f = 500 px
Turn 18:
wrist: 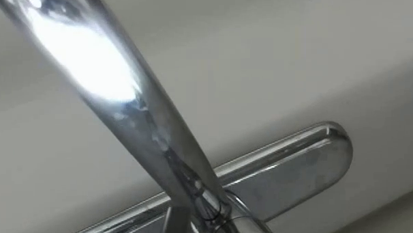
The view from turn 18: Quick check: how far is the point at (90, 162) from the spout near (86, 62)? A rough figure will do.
approx. 8 inches
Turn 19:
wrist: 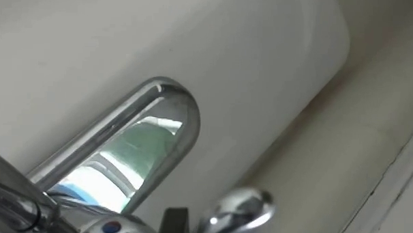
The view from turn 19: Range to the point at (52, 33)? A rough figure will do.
approx. 17 inches
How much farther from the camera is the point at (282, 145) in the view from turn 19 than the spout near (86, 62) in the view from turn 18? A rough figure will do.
9 inches
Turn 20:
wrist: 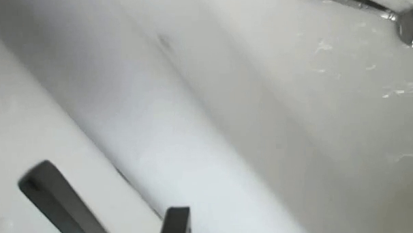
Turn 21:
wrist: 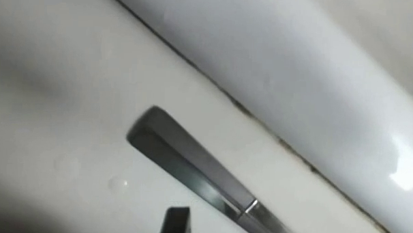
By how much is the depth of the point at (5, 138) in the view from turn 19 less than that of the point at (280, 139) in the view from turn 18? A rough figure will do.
4 inches
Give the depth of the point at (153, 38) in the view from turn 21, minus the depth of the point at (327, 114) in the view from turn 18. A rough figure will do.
-8 inches
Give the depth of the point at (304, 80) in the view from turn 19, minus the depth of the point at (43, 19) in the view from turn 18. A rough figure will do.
10 inches
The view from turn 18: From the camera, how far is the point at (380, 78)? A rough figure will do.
approx. 16 inches
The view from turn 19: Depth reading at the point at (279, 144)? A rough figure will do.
approx. 16 inches
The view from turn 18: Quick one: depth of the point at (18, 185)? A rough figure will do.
approx. 15 inches
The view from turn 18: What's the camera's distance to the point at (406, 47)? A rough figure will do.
approx. 16 inches
